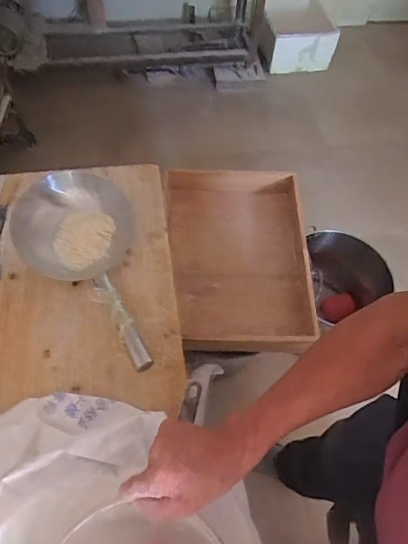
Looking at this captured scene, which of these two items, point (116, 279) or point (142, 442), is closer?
point (142, 442)

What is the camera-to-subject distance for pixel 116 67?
2051 mm

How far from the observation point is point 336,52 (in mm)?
2312

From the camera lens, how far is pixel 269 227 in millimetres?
1212

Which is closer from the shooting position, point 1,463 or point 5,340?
point 1,463

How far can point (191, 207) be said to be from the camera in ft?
3.913

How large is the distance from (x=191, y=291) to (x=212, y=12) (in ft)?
5.656

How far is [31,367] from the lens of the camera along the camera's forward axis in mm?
759

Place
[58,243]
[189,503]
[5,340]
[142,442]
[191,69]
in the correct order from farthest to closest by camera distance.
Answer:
1. [191,69]
2. [58,243]
3. [5,340]
4. [142,442]
5. [189,503]

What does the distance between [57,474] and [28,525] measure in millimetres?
57

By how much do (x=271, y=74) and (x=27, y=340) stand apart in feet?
6.875

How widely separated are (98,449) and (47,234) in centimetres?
46.7

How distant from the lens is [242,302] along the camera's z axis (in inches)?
43.81

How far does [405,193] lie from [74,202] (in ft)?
5.692

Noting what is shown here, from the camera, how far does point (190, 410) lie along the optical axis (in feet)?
1.763

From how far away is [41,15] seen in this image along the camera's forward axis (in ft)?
6.733

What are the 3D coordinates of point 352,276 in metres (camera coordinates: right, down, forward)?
(0.584, 0.013, 1.601)

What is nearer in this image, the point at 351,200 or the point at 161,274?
the point at 161,274

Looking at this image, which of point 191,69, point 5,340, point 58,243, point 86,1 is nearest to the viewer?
point 5,340

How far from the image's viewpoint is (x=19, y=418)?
25.51 inches

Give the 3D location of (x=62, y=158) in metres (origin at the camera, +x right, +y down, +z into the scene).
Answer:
(-0.716, -0.576, 1.999)

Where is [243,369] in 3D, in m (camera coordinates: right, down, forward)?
(0.129, 0.317, 1.367)

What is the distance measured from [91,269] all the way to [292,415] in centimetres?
53.1
